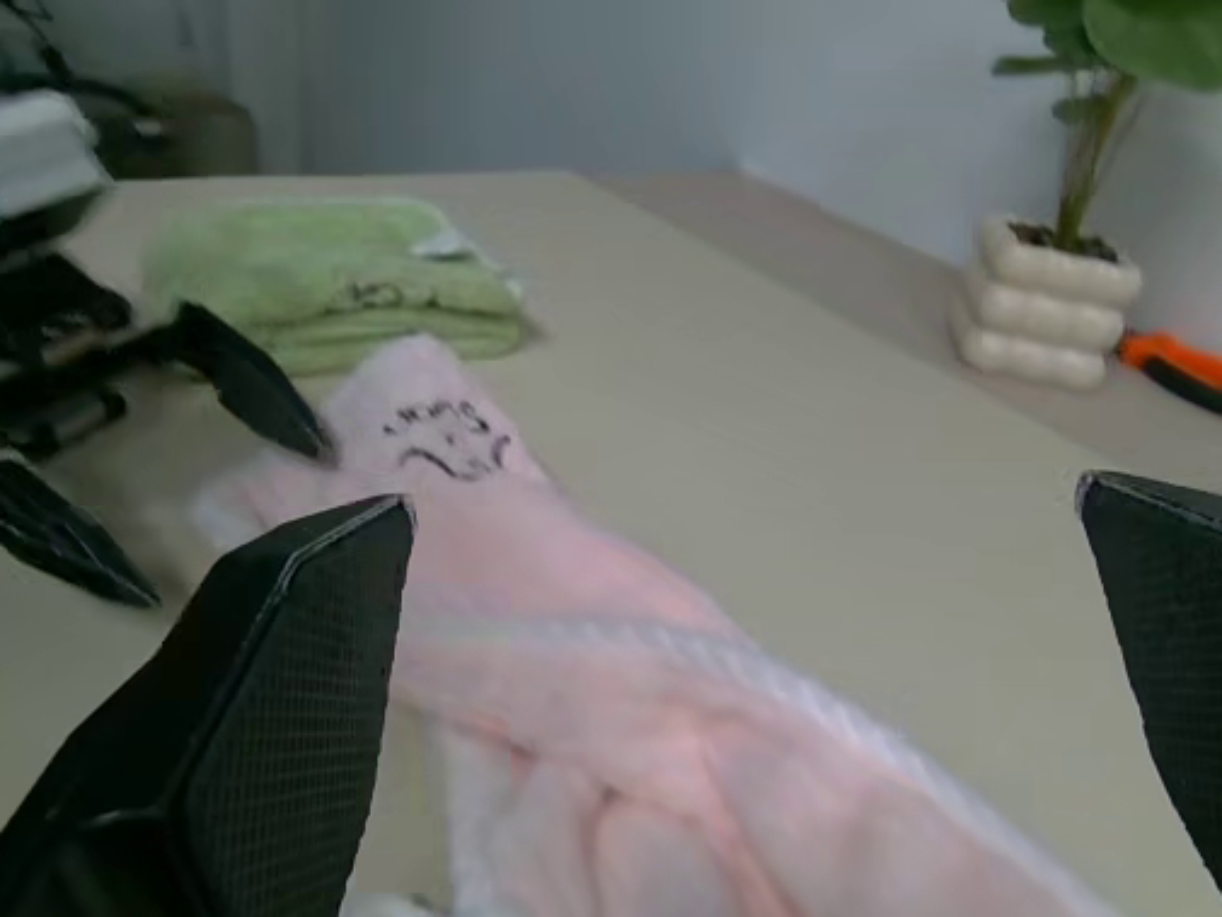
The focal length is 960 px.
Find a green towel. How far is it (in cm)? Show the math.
Position in the image: (318, 279)
Endpoints: (146, 287), (516, 287)
Size in pixels = 516 - 146 = 370 px
Real size ≈ 17.0 cm
Depth = focal length × real size / size in pixels = 960 × 17.0 / 370 = 44.1 cm
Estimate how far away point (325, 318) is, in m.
0.438
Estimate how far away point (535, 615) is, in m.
0.292
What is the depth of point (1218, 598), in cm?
7.7
